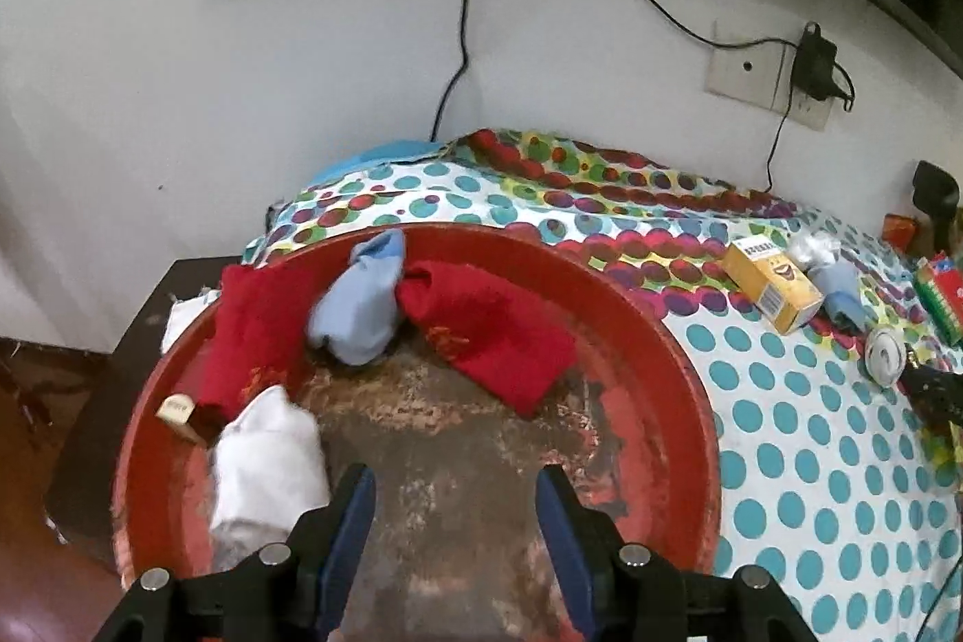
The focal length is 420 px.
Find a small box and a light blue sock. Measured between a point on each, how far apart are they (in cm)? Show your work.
Small box: pixel (757, 264), depth ≈ 26.5 cm
Light blue sock: pixel (356, 321), depth ≈ 22.9 cm
Offset in the image plane ≈ 29.9 cm
Depth offset = 26.5 - 22.9 = 3.6 cm
Distance = √(offset in the image plane² + depth offset²) = √(29.9² + 3.6²) = 30.1 cm
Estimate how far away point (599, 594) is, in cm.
6.7
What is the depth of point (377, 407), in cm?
24.2
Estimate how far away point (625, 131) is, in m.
0.375
